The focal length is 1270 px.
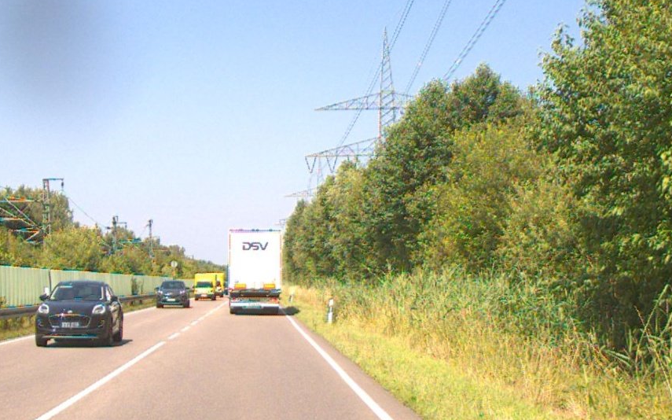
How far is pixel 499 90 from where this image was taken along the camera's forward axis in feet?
162

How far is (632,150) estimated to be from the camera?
795 inches

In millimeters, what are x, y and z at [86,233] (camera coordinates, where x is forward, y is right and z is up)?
(78781, -15629, -1379)

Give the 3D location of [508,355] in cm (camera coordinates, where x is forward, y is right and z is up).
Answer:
(2219, 301, -243)

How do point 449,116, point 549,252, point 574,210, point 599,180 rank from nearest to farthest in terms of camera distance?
1. point 599,180
2. point 574,210
3. point 549,252
4. point 449,116

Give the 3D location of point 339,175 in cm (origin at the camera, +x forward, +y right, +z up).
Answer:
(7537, 20, 195)

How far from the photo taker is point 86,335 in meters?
30.5

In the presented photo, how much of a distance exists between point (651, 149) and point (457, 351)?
7.54 m

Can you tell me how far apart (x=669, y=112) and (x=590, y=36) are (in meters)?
3.07

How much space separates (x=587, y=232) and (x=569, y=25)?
379 centimetres

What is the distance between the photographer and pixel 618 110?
67.6ft

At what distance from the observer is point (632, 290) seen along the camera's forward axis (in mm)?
22991

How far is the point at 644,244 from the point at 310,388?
6.60m

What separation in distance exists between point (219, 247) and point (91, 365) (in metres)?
36.7

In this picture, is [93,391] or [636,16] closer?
[93,391]

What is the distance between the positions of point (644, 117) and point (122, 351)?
13.1m

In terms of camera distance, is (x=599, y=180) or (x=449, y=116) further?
(x=449, y=116)

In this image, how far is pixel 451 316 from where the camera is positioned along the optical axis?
86.9 ft

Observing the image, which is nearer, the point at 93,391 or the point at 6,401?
the point at 6,401

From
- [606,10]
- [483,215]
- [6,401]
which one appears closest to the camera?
[6,401]

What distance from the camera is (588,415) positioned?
14912 mm

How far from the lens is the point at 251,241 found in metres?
60.0

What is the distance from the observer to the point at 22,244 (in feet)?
195
